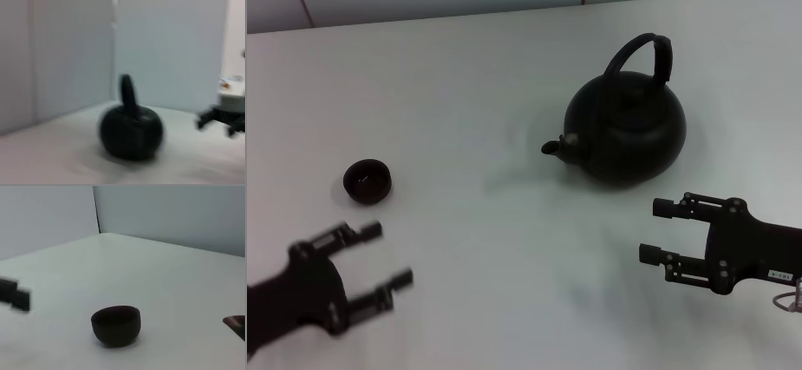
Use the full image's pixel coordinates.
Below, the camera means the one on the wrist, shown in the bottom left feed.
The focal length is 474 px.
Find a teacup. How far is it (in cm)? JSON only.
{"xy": [116, 325], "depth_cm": 46.1}
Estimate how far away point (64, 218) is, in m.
0.972
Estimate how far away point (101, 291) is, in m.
0.651
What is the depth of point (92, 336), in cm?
50.9
